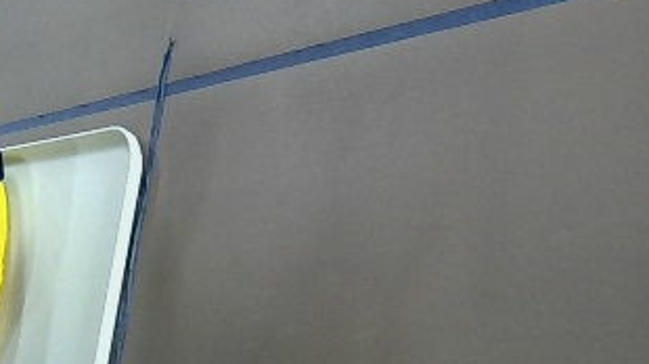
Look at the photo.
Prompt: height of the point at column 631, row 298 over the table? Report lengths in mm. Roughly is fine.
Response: Its height is 0 mm.

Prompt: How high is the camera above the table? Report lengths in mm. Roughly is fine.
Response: The camera is at 378 mm.

